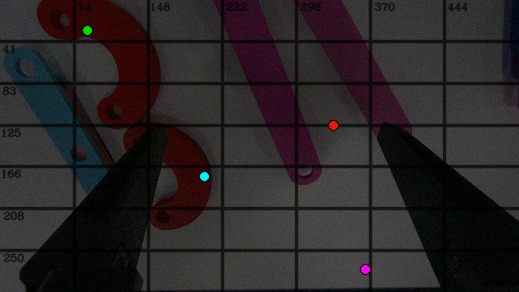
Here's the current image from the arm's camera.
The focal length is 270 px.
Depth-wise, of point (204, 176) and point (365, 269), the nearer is point (204, 176).
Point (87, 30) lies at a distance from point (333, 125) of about 13.9 centimetres.
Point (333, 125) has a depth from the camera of 16.0 centimetres.
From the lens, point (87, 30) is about 13.3 centimetres away.
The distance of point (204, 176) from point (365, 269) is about 13.5 centimetres.
